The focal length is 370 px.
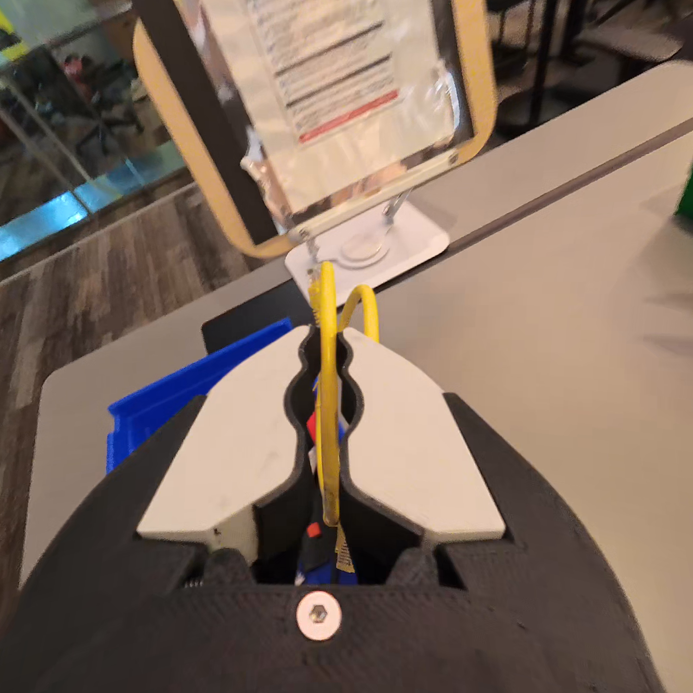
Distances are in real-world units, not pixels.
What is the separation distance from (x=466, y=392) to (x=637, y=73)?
108.1 cm

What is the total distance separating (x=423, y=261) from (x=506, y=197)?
0.580ft

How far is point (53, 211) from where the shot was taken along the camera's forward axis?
282.3 cm

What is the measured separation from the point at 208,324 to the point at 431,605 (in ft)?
1.88

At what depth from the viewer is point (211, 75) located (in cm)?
34.4

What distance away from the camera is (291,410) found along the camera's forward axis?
8.9 cm

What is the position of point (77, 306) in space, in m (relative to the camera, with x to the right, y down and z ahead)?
(-1.505, -0.221, 2.022)

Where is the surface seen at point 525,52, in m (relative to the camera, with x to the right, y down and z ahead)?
(1.003, -1.655, 2.197)

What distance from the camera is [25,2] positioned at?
417.9cm

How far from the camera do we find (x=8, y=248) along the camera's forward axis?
262.4 centimetres

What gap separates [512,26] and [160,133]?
2.98 m

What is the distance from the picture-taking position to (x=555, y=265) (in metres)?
0.49

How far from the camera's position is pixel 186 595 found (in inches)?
1.95

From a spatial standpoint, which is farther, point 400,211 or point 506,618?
point 400,211

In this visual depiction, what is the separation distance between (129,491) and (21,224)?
387.7 cm

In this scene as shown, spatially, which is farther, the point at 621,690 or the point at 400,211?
the point at 400,211

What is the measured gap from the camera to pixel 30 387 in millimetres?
1710

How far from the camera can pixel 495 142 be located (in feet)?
6.44

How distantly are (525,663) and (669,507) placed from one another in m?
0.37

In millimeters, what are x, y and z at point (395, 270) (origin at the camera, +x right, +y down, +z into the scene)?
(69, -109, 546)
